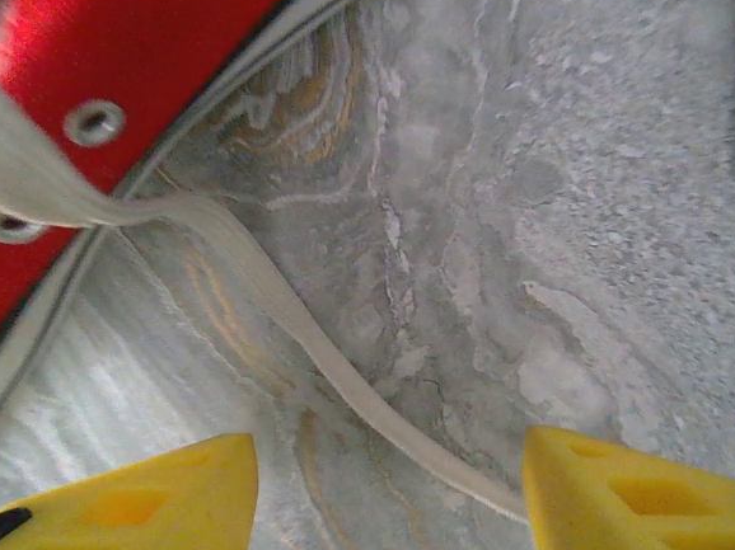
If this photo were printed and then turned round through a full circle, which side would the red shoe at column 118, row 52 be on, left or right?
left
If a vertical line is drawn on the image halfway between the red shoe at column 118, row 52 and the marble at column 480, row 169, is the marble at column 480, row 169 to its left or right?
right
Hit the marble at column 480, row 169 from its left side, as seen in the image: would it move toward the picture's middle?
no
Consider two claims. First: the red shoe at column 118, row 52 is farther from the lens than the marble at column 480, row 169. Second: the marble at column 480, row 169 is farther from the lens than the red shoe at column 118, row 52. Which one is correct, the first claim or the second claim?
the second claim
